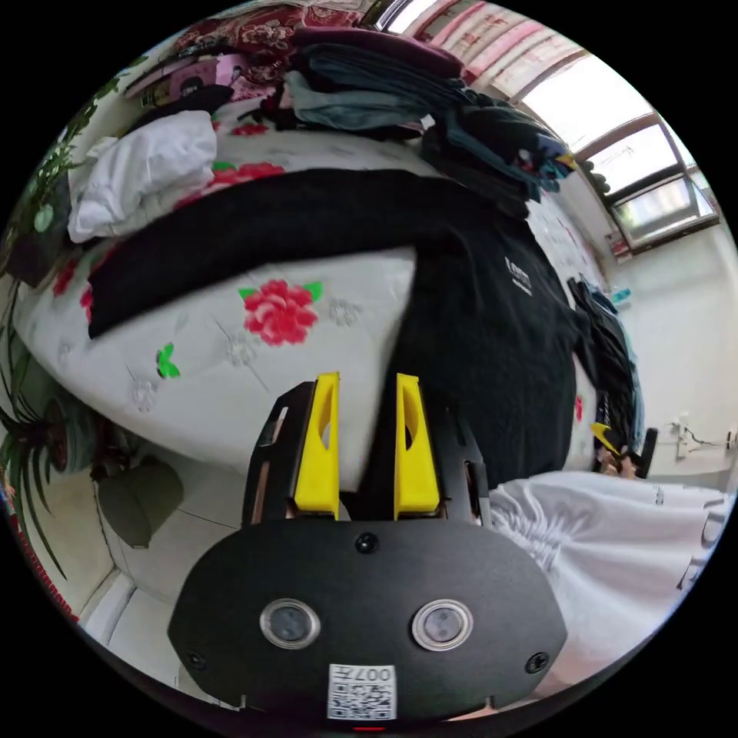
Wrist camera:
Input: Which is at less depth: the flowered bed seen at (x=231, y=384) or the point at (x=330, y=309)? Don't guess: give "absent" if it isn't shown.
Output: The flowered bed seen at (x=231, y=384) is in front.
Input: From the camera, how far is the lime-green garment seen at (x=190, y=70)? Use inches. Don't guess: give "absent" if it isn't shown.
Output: absent
